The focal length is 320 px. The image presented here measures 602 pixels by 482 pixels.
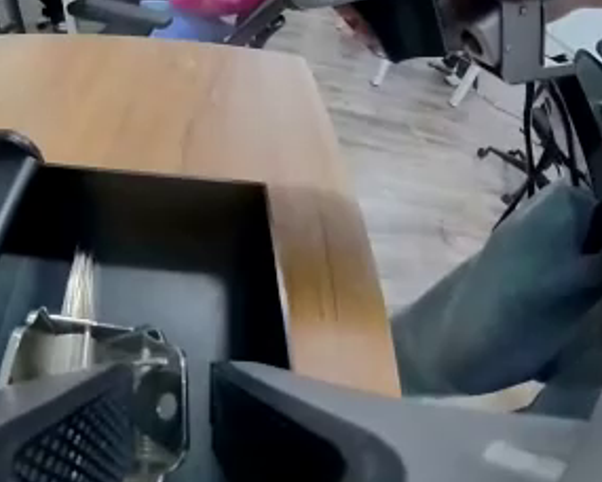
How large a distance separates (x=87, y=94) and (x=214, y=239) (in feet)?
0.72

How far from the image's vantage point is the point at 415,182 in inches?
62.24

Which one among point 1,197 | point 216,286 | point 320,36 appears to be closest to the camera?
point 1,197

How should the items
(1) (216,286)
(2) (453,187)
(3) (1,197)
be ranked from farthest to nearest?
(2) (453,187) → (1) (216,286) → (3) (1,197)

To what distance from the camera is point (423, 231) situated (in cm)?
140.1

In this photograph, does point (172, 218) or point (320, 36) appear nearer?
point (172, 218)

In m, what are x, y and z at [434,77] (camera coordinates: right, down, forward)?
(1.179, -1.291, 2.586)

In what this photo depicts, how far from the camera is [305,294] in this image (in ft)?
0.68

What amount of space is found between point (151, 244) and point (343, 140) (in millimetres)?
1551

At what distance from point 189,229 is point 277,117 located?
0.19 m

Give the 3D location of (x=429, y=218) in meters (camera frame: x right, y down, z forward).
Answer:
(0.561, -0.088, 1.463)

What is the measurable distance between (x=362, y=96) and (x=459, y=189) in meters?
0.80

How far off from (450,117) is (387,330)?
2.38m

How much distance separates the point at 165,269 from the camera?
17.6 cm

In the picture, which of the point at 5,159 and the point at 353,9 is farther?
the point at 353,9

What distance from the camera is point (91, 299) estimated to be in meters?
0.15

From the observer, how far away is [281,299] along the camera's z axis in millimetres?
132

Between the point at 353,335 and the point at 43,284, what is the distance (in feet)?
0.61

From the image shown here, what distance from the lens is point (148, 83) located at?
28.1cm

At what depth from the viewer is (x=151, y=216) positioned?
15.5 cm

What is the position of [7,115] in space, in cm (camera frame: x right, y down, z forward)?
(-26.0, -11.7, 19.3)

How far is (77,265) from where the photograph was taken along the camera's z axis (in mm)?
152

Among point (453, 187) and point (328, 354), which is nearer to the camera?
point (328, 354)
